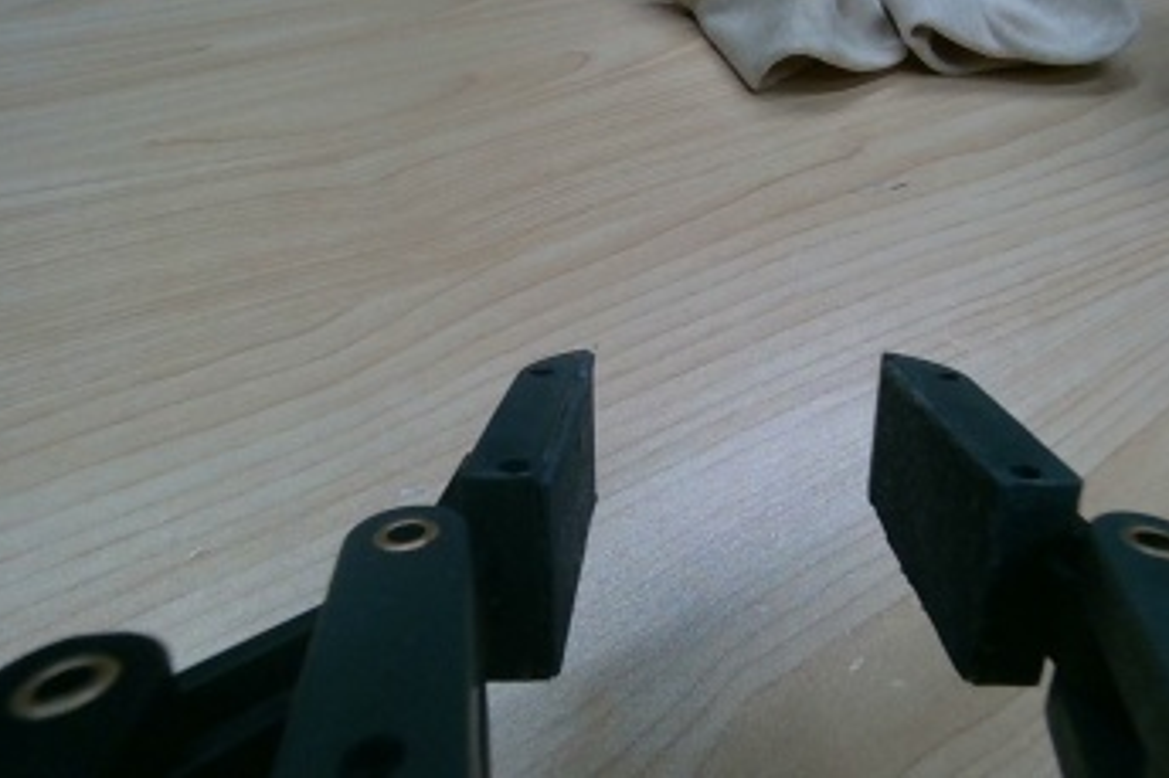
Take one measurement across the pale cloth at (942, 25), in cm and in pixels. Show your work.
Physical size ≈ 15.7 cm
Edge pixels: (701, 25), (1136, 25)
Size in the image = 1136 - 701 = 435 px
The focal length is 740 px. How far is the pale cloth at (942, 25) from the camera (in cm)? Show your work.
Distance = focal length * physical size / size in the image = 740 * 15.7 / 435 = 26.7 cm
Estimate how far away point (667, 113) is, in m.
0.242
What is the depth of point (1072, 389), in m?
0.170
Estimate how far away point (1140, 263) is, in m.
0.202
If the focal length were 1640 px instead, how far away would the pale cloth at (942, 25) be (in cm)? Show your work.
Distance = focal length * physical size / size in the image = 1640 * 15.7 / 435 = 59.2 cm
